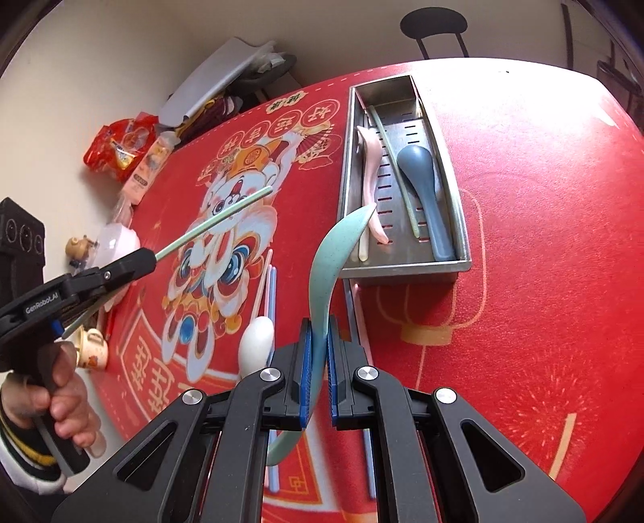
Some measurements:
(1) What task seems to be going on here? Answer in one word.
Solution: Sorting
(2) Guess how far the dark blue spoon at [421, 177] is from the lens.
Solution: 20.2 cm
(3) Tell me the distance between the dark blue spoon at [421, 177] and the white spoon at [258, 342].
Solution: 20.8 cm
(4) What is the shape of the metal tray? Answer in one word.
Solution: Rectangular
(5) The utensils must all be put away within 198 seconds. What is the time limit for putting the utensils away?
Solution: The time limit is 198 seconds.
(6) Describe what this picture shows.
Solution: Two grippers hold a pale green spoon and a chopstick above a red decorated table, where more utensils lie on the surface and in a metal tray.
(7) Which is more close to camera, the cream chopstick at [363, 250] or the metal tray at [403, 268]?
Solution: the metal tray
